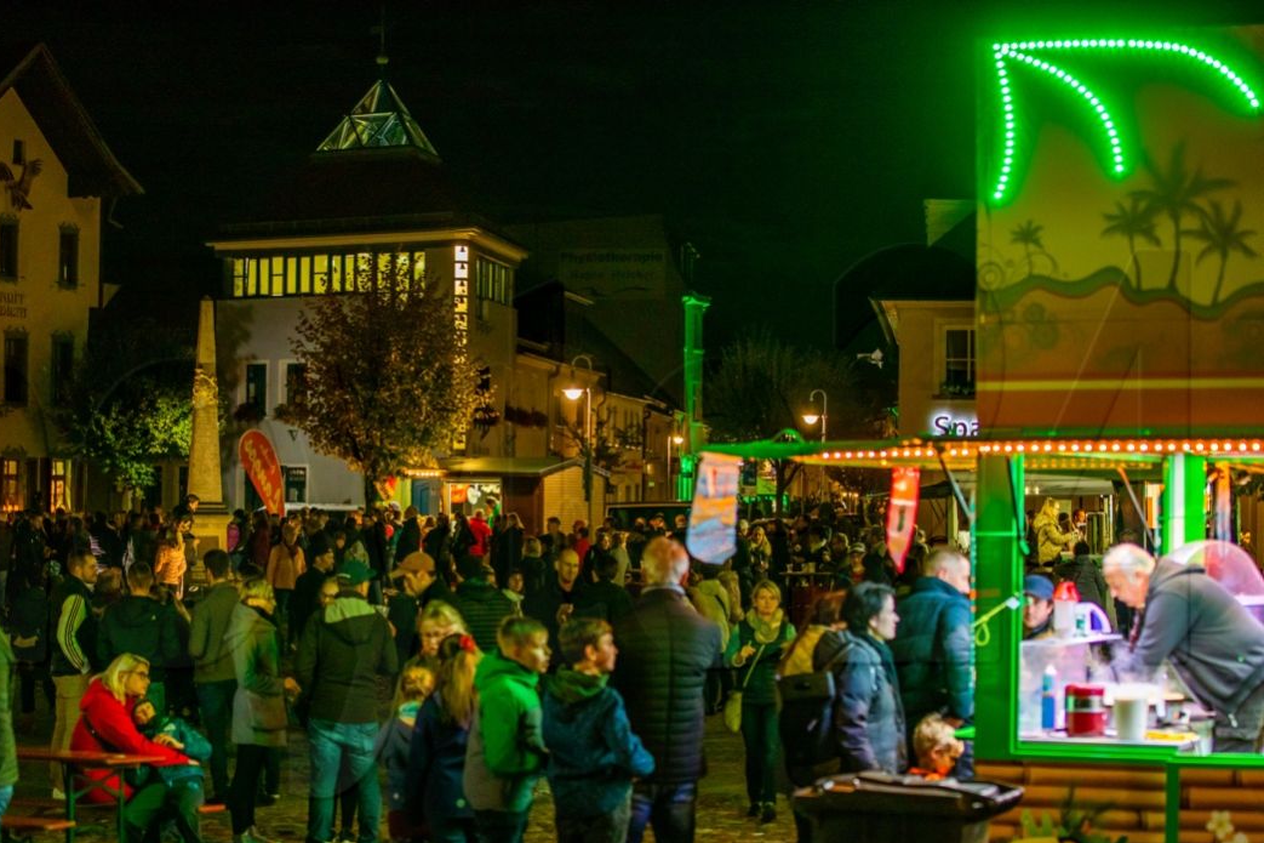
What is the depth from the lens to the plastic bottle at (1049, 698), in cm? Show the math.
Opposite edges: (1050, 665), (1050, 732)
Physical span across the line of sight ≈ 30.3 cm
Apparent span = 732 - 665 = 67 px
Focal length ≈ 1800 px
Depth = focal length * physical span / apparent span = 1800 * 30.3 / 67 = 814.0 cm
